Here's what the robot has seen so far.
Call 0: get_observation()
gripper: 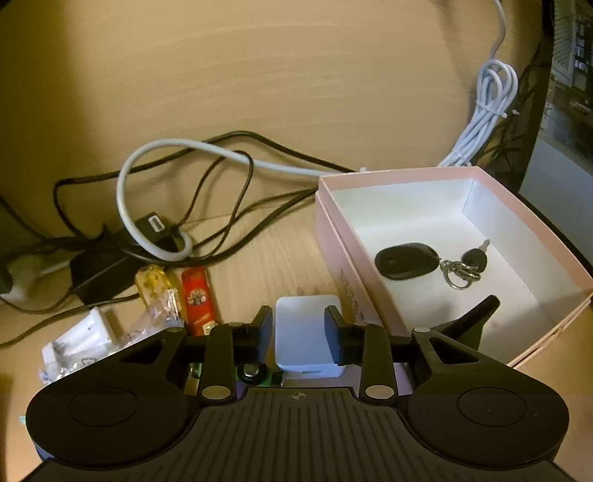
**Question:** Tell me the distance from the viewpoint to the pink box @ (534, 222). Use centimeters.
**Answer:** 19.2

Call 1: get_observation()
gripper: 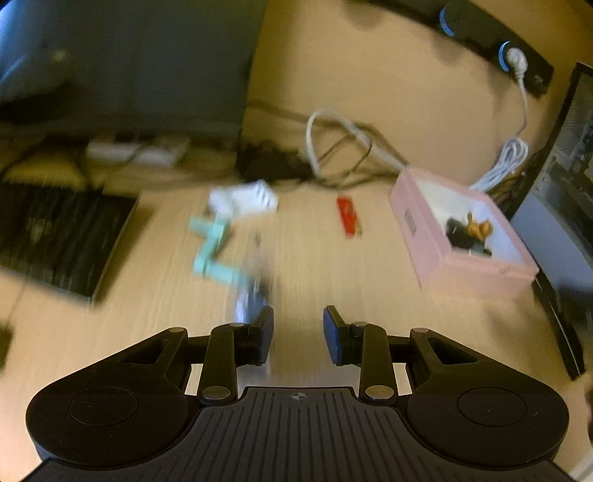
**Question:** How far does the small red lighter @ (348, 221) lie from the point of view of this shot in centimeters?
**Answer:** 36.7

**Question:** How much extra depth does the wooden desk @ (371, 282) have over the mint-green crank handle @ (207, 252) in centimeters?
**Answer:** 4.3

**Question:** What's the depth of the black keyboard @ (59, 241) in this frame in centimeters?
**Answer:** 20.7

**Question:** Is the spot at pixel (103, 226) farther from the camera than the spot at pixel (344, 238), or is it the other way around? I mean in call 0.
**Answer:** spot at pixel (103, 226)

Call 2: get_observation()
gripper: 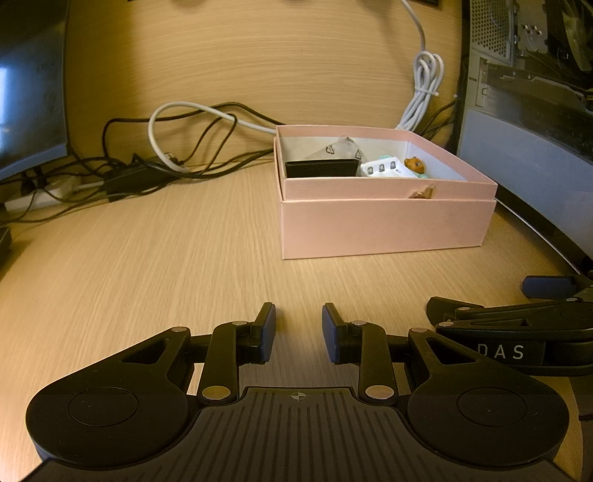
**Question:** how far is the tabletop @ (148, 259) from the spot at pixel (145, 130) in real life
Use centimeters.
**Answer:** 26.2

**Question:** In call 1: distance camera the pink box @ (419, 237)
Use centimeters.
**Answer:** 34.1

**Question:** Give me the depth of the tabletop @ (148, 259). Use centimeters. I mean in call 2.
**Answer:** 22.0

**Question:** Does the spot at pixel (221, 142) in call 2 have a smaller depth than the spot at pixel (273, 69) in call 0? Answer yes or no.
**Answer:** No.

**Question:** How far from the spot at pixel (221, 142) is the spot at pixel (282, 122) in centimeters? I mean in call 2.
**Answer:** 9.8

